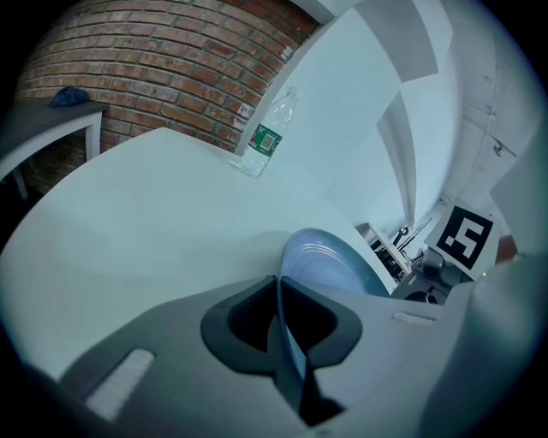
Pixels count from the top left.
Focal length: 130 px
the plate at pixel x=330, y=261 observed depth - 201 millimeters
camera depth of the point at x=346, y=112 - 365 millimeters
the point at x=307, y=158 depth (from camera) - 465 millimeters
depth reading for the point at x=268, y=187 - 320 millimeters
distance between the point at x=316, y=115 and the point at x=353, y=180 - 713 millimeters
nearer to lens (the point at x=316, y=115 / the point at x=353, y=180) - the point at x=316, y=115
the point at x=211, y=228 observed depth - 138 millimeters
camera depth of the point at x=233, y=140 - 505 millimeters
